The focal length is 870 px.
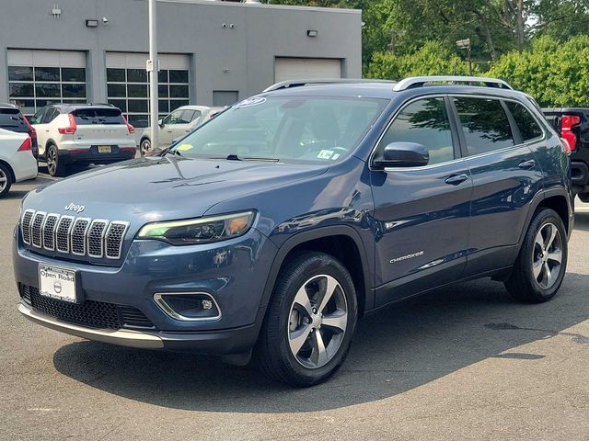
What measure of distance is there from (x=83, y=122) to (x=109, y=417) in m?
16.1

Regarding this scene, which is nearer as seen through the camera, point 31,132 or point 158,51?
point 31,132

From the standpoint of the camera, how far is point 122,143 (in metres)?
20.0

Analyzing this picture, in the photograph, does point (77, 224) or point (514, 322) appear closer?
point (77, 224)

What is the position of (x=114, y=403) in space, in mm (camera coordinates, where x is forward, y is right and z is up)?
(4680, -965, -985)

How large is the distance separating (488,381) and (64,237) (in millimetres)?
2546

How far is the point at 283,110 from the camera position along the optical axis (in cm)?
602

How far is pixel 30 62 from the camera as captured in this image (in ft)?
107

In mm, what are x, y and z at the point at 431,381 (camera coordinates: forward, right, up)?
(5082, 796, -941)

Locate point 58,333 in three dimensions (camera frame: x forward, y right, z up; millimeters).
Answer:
(6121, -1656, -791)

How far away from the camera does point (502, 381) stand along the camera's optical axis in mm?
5086

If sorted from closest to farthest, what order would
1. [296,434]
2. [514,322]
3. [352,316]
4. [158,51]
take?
[296,434]
[352,316]
[514,322]
[158,51]

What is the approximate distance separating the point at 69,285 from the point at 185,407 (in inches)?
35.3

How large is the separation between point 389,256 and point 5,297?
357 centimetres

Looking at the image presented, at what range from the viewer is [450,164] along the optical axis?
238 inches

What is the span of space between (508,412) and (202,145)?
9.13 feet

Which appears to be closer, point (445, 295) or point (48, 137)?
point (445, 295)

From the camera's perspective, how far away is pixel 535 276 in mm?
6957

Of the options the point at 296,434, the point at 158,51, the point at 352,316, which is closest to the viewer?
the point at 296,434

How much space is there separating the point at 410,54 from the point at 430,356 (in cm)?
5702

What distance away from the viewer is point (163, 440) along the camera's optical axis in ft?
13.7

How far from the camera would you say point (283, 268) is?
4.80 m

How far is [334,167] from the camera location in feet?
17.0
